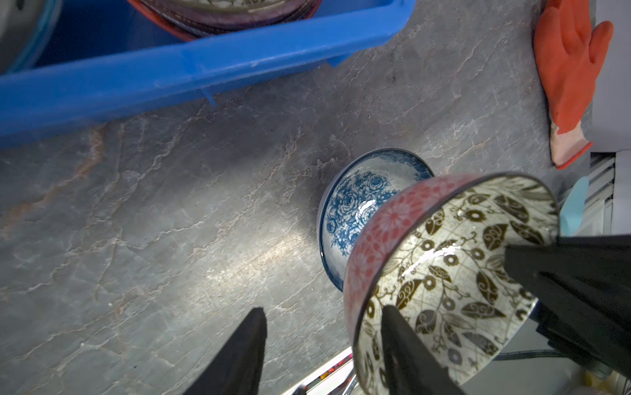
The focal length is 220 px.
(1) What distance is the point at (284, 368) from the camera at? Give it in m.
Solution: 0.235 m
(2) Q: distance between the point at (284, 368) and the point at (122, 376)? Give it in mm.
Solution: 139 mm
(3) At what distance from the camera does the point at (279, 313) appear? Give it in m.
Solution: 0.221 m
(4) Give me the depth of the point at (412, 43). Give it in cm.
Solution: 22.0 cm
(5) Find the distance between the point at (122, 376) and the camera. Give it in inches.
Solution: 7.2 in
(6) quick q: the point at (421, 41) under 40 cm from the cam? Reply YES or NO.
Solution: YES
